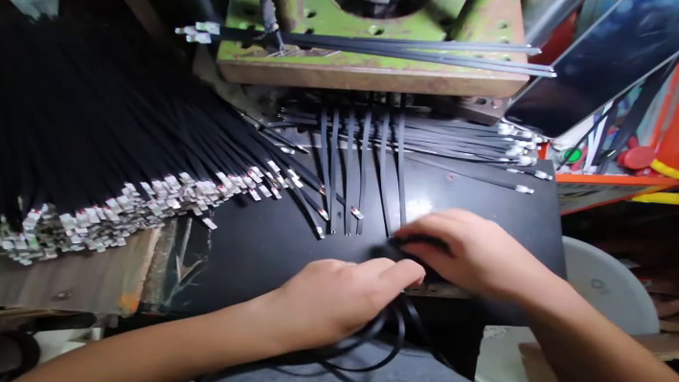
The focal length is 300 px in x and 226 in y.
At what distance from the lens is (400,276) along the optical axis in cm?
21.0

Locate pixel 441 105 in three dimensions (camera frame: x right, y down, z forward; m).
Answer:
(0.121, -0.132, 0.392)

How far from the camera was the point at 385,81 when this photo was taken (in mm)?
285

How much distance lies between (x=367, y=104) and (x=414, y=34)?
3.83 inches

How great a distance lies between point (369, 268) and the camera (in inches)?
8.42

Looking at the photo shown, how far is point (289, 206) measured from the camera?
33.4 centimetres

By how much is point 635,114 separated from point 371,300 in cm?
52.5

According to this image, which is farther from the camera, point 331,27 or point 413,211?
point 413,211

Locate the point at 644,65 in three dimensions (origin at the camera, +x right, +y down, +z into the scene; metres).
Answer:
(0.283, -0.151, 0.320)

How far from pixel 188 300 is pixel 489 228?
30.1cm

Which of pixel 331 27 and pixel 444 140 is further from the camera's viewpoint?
pixel 444 140

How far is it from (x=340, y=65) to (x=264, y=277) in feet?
0.879

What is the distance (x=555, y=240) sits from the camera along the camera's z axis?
1.108 feet

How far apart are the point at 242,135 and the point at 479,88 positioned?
0.244m

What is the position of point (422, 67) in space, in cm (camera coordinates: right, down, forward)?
(6.8, -13.2, 27.8)

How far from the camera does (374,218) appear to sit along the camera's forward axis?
0.333m

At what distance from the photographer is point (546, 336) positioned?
226 millimetres

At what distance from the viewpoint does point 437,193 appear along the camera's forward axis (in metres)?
0.362

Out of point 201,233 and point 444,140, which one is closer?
point 201,233

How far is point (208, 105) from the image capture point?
36.3 centimetres

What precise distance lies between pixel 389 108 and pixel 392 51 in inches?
3.95
